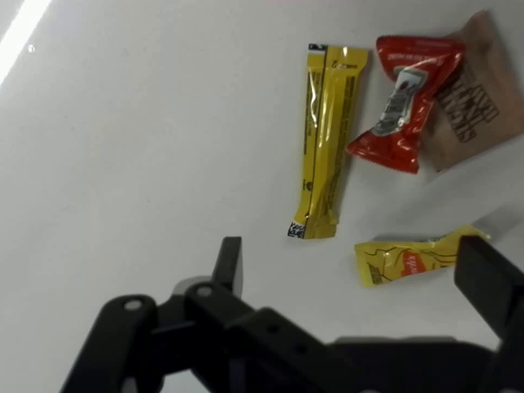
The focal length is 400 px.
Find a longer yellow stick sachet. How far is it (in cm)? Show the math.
Location: (326, 142)
Opposite edges: (317, 239), (339, 45)
Size in the image = √((339 - 317)² + (239 - 45)²) = 195 px
True size ≈ 11.0 cm
Distance = focal length × true size / size in the image = 400 × 11.0 / 195 = 22.6 cm
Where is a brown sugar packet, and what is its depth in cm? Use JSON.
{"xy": [478, 109], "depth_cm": 19.4}
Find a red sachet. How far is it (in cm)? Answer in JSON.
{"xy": [405, 103], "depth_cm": 19.3}
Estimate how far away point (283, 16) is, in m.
0.20
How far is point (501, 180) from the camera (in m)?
0.22
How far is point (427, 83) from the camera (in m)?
0.18
